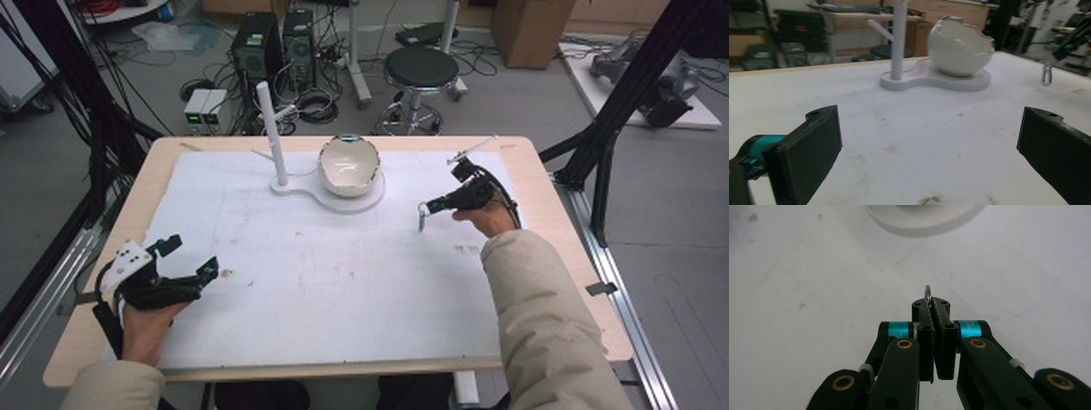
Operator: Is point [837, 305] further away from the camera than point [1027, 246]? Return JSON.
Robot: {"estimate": true}
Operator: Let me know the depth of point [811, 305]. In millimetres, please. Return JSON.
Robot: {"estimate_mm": 228}
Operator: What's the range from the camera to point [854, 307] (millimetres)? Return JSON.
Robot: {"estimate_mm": 210}
